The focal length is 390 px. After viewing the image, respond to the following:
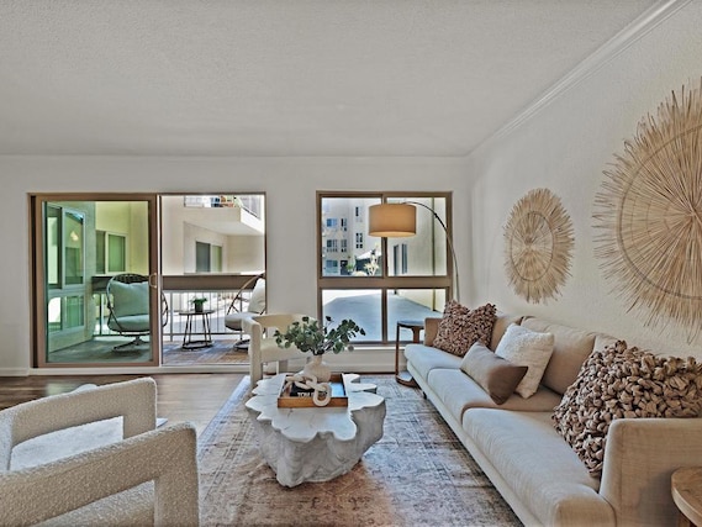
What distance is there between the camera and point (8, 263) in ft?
14.5

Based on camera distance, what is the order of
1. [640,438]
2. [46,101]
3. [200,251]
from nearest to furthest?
[640,438]
[46,101]
[200,251]

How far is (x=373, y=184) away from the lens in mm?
4753

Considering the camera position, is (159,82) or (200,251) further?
(200,251)

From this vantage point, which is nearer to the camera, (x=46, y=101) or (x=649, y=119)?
(x=649, y=119)

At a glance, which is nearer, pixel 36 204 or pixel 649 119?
pixel 649 119

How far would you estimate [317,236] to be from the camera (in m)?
4.73

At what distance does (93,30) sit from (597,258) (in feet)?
10.9

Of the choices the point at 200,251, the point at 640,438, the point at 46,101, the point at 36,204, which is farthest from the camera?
the point at 200,251

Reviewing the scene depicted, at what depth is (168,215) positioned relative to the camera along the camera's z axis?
7648 mm

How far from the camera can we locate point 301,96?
3004mm

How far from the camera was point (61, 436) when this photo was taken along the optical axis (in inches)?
102

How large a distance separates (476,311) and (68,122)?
411 cm

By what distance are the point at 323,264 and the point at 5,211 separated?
380 centimetres

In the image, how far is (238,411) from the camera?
3355mm

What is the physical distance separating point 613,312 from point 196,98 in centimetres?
327

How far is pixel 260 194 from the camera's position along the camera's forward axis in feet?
15.2

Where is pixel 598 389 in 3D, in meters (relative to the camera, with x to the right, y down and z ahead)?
(1.10, 0.56, 1.77)

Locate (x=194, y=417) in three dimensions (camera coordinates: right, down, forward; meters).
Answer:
(-1.32, 1.30, 3.21)

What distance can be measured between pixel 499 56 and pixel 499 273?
222 cm

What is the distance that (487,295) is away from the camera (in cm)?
439

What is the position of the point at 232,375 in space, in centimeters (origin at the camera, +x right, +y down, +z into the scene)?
(-139, 131, 449)

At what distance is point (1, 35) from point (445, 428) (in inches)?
150
